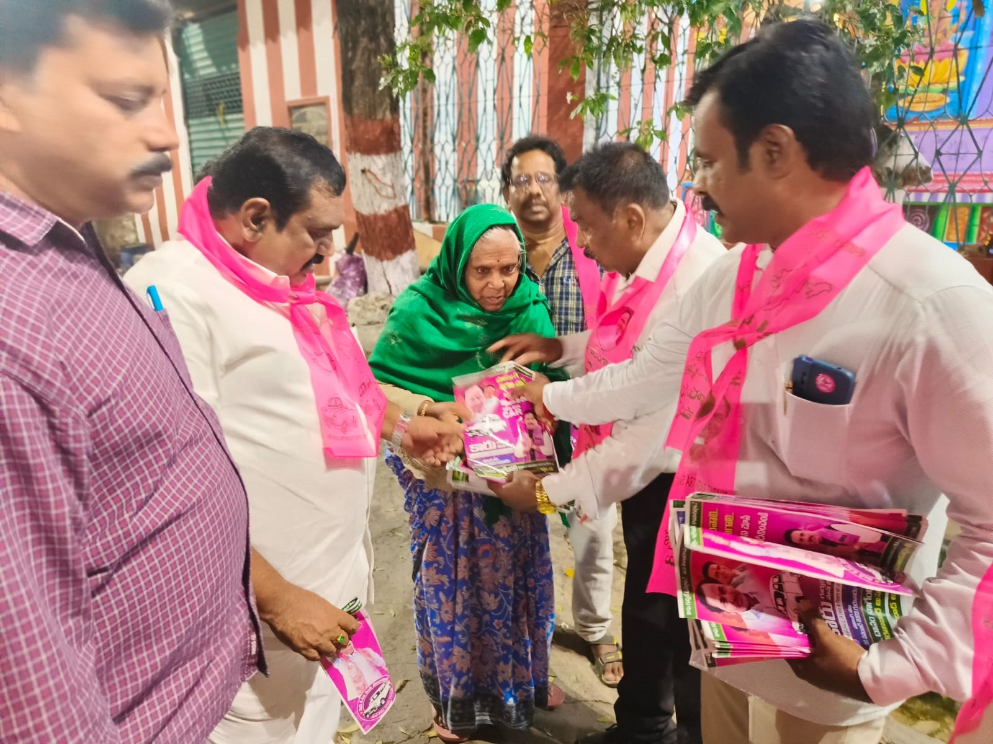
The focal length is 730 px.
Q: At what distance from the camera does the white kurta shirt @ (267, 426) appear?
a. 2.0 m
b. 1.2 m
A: b.
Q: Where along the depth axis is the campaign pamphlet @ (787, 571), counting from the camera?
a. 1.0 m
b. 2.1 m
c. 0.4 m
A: a.
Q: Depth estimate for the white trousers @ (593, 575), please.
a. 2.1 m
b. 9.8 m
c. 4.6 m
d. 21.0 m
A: a.
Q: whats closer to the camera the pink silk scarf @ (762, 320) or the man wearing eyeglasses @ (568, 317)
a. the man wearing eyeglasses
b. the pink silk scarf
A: b.
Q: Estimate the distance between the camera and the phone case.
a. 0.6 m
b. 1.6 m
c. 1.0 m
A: c.
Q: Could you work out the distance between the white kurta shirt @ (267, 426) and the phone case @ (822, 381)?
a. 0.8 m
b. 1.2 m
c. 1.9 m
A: a.
